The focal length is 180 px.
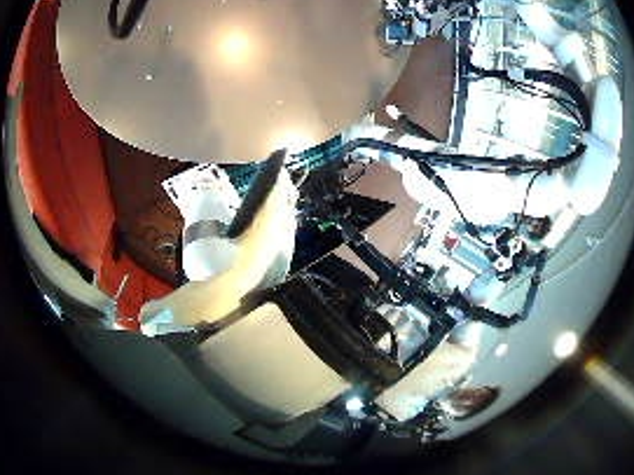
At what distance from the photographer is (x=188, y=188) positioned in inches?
12.75

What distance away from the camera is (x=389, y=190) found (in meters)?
2.176

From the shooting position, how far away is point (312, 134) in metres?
0.309

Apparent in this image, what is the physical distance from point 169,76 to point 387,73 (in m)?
0.462

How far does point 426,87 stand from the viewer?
130.6 cm

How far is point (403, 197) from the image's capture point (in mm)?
2555

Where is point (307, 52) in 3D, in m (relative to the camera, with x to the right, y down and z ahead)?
(-0.021, -0.295, 0.181)

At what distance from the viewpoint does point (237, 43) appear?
0.133 metres

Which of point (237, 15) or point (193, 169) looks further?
point (193, 169)

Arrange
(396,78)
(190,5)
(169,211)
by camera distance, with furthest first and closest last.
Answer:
(169,211)
(396,78)
(190,5)

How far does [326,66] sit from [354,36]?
0.100 m

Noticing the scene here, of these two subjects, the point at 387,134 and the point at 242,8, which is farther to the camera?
the point at 387,134

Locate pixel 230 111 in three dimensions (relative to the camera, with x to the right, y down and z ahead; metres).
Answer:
(-0.143, -0.178, 0.211)

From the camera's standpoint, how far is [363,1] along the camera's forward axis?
118mm

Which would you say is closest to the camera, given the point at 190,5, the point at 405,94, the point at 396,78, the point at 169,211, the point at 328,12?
the point at 190,5

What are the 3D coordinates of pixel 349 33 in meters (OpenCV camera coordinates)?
(0.063, -0.365, 0.173)

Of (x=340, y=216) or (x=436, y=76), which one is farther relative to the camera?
(x=436, y=76)

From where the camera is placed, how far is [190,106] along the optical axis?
0.178 meters

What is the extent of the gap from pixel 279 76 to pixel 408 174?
332mm

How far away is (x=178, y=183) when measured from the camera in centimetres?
30.8

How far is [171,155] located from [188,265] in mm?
170

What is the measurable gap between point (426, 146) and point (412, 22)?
27.9 cm

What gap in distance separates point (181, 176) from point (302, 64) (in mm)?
330
